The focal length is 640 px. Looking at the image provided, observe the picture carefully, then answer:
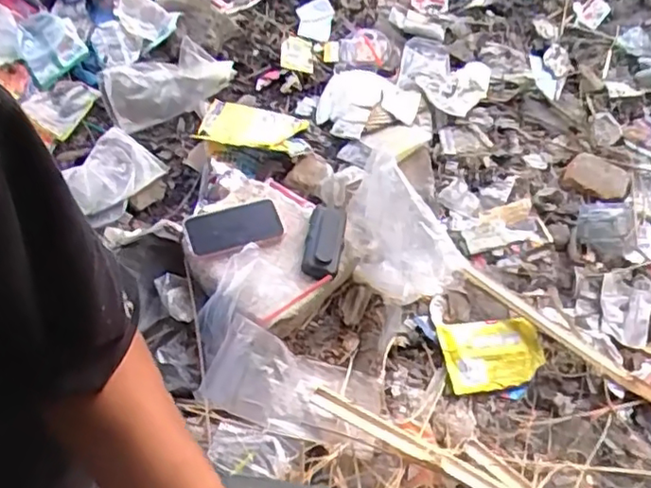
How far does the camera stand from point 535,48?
3.942ft

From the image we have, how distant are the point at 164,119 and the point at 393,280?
0.457m

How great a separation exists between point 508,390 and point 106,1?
894mm

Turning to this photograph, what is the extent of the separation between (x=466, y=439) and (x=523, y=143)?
0.527 m

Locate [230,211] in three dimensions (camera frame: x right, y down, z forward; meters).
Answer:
(-0.133, -0.046, 0.887)

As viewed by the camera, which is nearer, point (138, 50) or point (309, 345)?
point (309, 345)

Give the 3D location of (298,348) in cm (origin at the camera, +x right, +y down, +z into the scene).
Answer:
(-3.8, 14.8, 89.8)

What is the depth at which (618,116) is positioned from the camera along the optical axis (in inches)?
44.39

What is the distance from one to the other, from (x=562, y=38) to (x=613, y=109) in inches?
6.63

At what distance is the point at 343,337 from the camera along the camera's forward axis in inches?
35.89

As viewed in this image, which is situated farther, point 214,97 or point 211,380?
point 214,97

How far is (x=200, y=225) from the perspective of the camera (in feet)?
2.818

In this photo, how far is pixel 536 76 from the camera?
115.6 cm

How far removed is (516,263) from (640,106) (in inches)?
16.22

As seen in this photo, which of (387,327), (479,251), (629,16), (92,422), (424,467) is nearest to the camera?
(92,422)

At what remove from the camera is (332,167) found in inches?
41.48

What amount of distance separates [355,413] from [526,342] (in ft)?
0.952

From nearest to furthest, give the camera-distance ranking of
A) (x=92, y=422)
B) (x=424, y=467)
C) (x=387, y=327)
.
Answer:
(x=92, y=422) < (x=424, y=467) < (x=387, y=327)

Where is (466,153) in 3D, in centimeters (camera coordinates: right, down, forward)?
(23.7, -15.2, 106.7)

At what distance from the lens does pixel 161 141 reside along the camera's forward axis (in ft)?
3.367

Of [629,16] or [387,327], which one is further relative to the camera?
[629,16]

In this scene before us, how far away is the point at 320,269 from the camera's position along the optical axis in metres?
0.851

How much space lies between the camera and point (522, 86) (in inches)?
44.72
